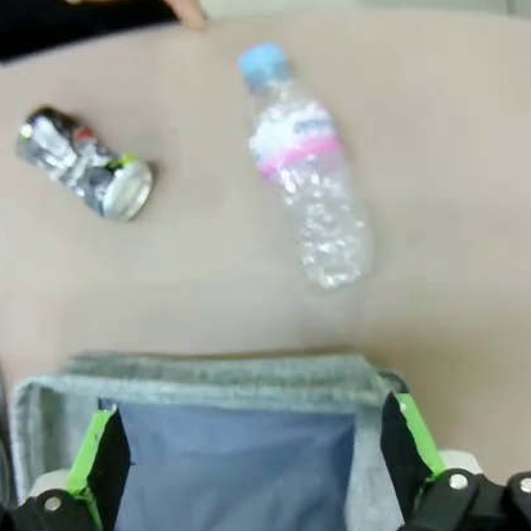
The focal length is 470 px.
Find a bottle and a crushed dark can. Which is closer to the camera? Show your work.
Bottle: at (297, 152), depth ≈ 27.5 cm
Crushed dark can: at (115, 183), depth ≈ 31.2 cm
Comparison: 27.5 < 31.2
Closer to the camera: bottle
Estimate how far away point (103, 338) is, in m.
0.374
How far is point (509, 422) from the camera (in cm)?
29.3
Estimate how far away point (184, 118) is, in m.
0.348
